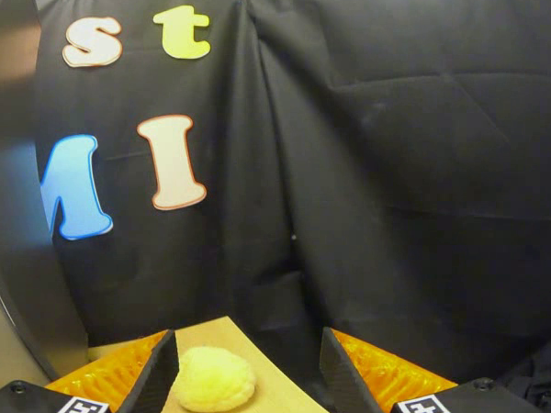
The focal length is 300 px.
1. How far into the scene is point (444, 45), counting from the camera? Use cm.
It's 50.8 centimeters away.
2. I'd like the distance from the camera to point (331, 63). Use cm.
It's 71.2 centimeters away.
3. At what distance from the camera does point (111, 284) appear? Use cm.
About 68.9 centimeters from the camera.
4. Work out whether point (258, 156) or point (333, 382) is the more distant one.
That would be point (258, 156).
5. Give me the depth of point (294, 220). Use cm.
I'd estimate 84.9 centimeters.
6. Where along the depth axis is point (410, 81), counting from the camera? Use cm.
Somewhere near 58.7 centimeters.
